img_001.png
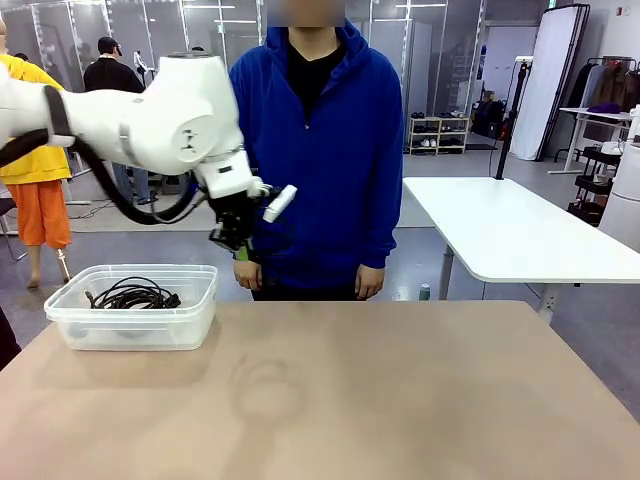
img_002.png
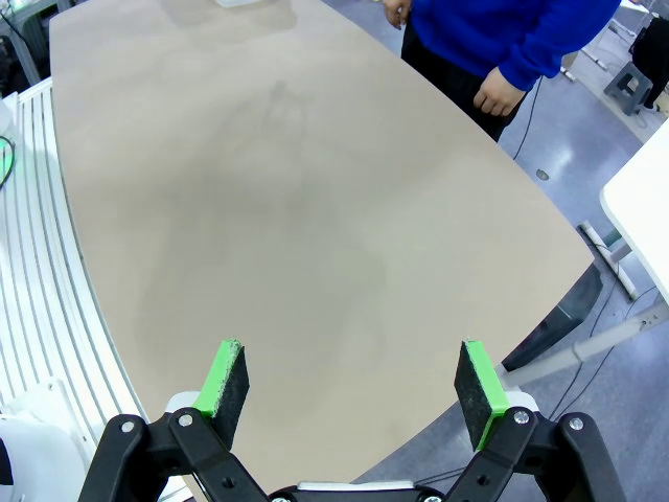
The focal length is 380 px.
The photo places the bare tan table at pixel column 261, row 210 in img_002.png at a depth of 0.438 m.
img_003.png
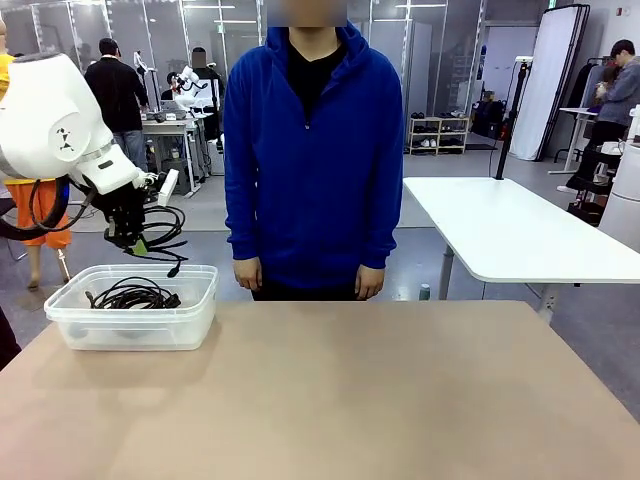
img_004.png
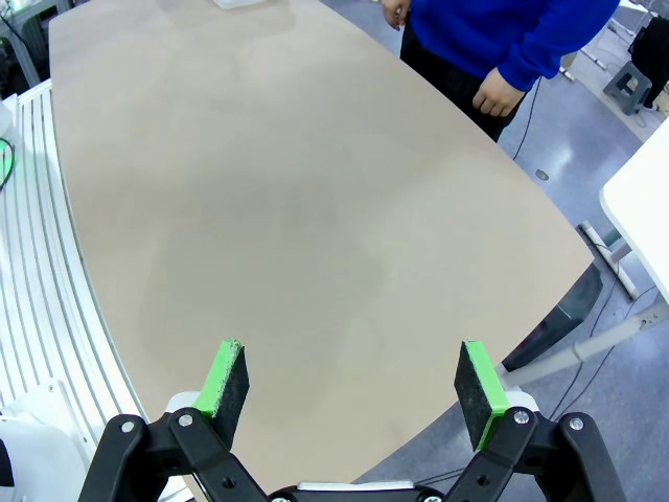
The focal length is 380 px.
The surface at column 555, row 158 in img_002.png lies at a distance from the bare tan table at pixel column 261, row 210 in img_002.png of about 2.081 m.
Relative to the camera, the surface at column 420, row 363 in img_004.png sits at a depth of 0.376 m.
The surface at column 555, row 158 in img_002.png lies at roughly 1.906 m from the camera.
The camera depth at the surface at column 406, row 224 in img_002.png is 0.453 m.
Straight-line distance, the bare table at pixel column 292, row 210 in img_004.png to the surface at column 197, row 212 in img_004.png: 0.113 m.
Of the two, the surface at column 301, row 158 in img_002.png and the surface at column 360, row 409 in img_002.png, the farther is the surface at column 301, row 158 in img_002.png.
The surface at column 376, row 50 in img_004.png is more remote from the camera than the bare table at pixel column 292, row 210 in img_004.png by 0.193 m.
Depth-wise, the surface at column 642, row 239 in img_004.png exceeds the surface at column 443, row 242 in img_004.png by 0.069 m.
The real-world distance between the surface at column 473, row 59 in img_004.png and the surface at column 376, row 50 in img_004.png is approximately 0.257 m.
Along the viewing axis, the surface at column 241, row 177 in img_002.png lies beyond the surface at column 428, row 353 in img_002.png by 0.076 m.
